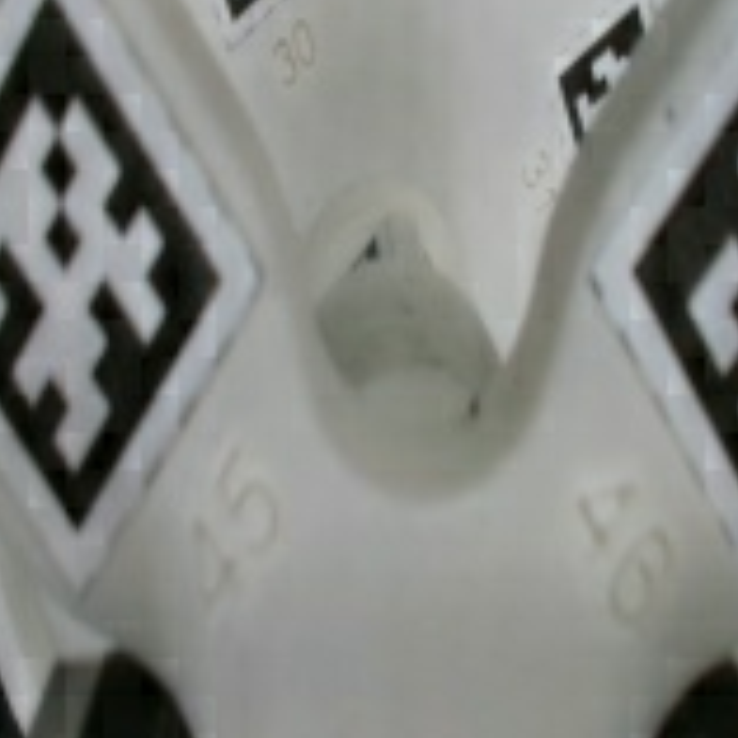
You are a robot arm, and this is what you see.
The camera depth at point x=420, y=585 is 7.1 cm.
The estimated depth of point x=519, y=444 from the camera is 6.7 cm.
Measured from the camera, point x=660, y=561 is 6.9 cm away.
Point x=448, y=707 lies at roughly 7.4 cm from the camera.
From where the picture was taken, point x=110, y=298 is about 6.4 cm away.
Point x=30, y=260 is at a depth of 6.3 cm.
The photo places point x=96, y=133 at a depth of 6.1 cm.
